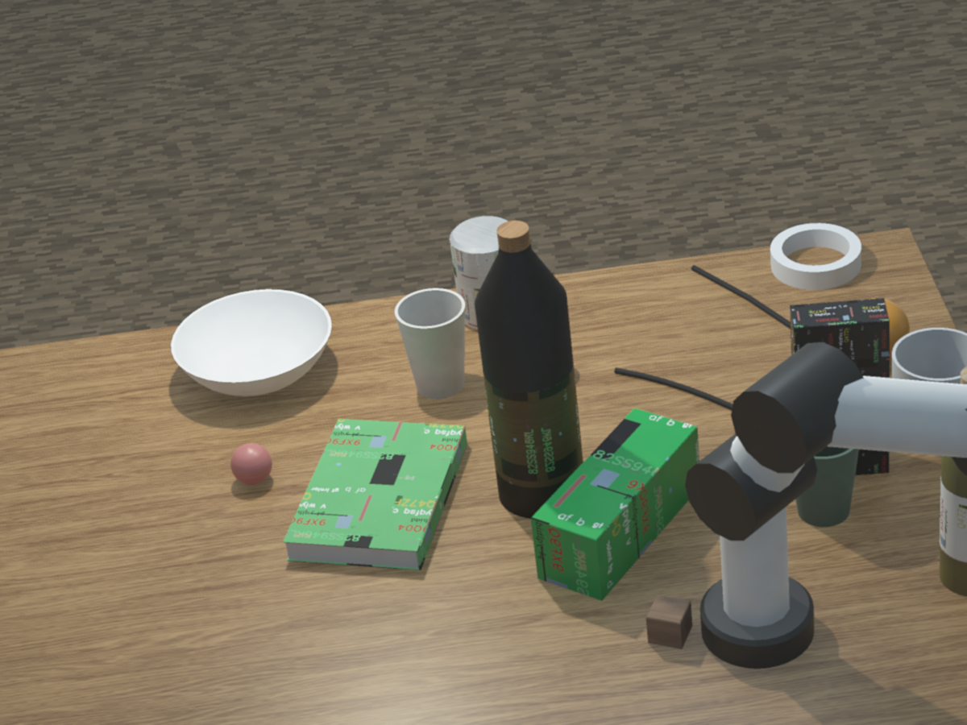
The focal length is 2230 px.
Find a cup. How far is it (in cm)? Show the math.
Pixel: (434, 340)
Opposite edges: (429, 288), (429, 398)
Span in pixels = 398 - 288 = 110 px
Physical span ~ 11.7 cm
Depth = focal length * physical span / span in pixels = 2230 * 11.7 / 110 = 237.2 cm
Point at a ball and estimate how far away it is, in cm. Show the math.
Pixel: (251, 464)
Opposite edges: (236, 449), (265, 477)
Span in pixels = sqrt((265 - 236)**2 + (477 - 449)**2) = 40 px
Physical span ~ 4.1 cm
Depth = focal length * physical span / span in pixels = 2230 * 4.1 / 40 = 228.6 cm
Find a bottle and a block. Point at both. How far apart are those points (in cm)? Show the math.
Bottle: at (527, 374), depth ~ 210.3 cm
Block: at (669, 622), depth ~ 201.6 cm
Gap across the image ~ 25.7 cm
Depth gap = 210.3 - 201.6 = 8.7 cm
Distance = sqrt(gap across the image**2 + depth gap**2) = sqrt(25.7**2 + 8.7**2) = 27.1 cm
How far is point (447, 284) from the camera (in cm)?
422.7
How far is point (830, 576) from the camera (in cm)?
209.2
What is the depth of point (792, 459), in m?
1.813
